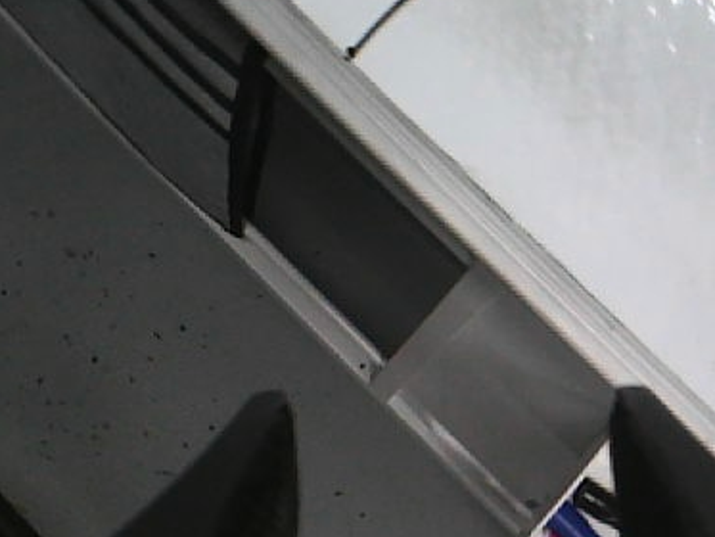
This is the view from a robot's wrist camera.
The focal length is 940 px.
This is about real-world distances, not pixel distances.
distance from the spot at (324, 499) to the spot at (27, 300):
419 mm
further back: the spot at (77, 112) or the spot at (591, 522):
The spot at (77, 112)
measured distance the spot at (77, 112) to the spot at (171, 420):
412 mm
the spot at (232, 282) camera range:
1199 mm
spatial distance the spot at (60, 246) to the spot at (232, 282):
207 mm
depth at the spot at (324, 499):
1137 mm
